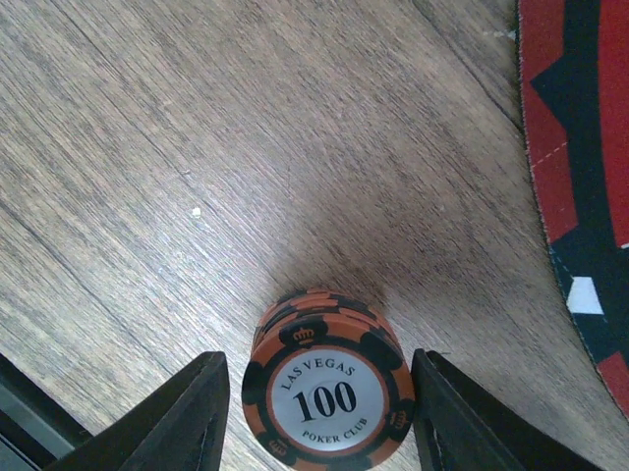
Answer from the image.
Checking the spot at (327, 382) against the spot at (429, 277), the farther from the camera turns out to be the spot at (429, 277).
Measured from the camera, the spot at (611, 300) is 12 cm away.
In this image, the depth of the spot at (110, 162) is roughly 12 cm.
In this image, the depth of the spot at (393, 252) is roughly 12 cm.
The spot at (401, 229) and the spot at (373, 292) are 2 cm apart.
